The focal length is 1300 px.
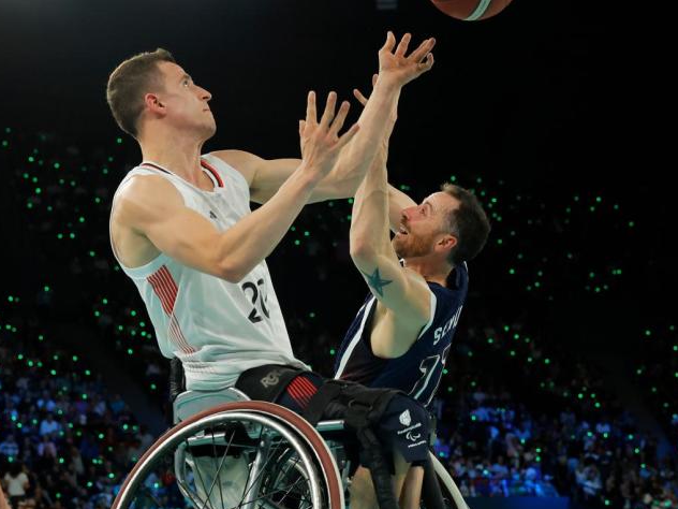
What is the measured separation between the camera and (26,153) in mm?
26482

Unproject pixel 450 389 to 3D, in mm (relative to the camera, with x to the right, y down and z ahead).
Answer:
(2206, 2675, 25759)

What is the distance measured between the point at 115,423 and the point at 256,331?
58.8 feet

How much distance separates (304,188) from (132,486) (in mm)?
1086

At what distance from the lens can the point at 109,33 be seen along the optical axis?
83.3ft

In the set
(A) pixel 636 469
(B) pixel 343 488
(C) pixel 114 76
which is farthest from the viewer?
(A) pixel 636 469

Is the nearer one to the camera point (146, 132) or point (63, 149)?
point (146, 132)

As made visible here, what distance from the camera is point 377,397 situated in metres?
4.07

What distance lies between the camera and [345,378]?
15.7 ft

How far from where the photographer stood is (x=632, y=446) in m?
24.8

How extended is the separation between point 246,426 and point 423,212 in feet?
3.99

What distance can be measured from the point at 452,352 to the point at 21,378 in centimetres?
945

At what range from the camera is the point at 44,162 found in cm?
2647

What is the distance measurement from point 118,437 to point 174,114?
57.2 ft

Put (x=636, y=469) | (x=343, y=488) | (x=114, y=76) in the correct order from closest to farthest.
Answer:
(x=343, y=488) < (x=114, y=76) < (x=636, y=469)

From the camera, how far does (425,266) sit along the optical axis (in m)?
4.94

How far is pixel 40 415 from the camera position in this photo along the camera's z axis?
69.2ft

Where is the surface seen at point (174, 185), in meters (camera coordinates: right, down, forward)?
(-0.56, -0.23, 4.42)

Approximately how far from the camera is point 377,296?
15.0ft

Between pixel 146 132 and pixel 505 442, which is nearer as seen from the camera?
pixel 146 132

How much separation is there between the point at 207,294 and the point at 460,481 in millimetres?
18623

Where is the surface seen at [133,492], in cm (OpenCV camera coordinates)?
(-65, 75, 411)
